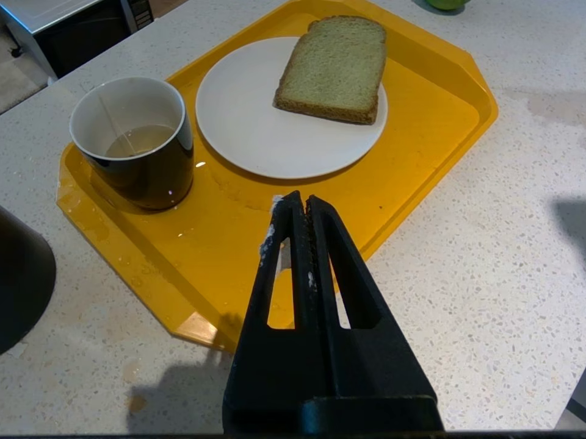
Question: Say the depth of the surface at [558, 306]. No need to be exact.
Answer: 0.34 m

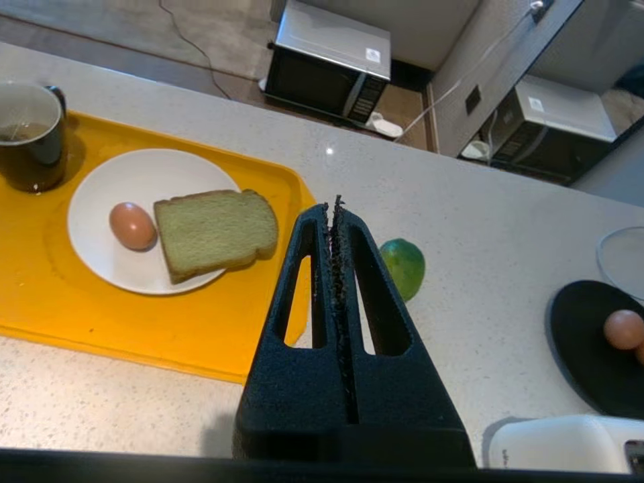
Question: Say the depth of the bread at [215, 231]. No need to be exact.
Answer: 0.48 m

